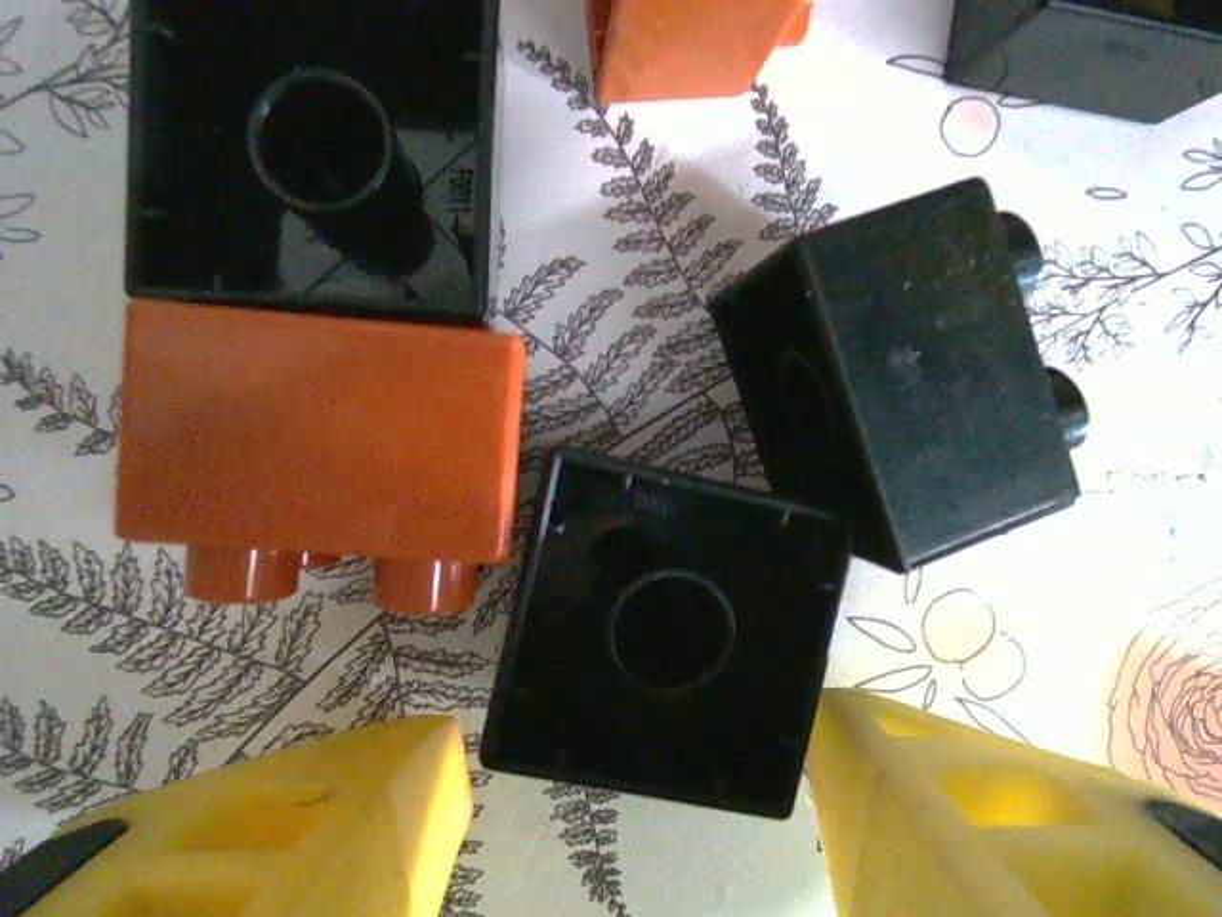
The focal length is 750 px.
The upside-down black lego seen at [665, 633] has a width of 0.031 m.
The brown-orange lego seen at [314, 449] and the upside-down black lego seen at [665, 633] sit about 0.037 m from each other.
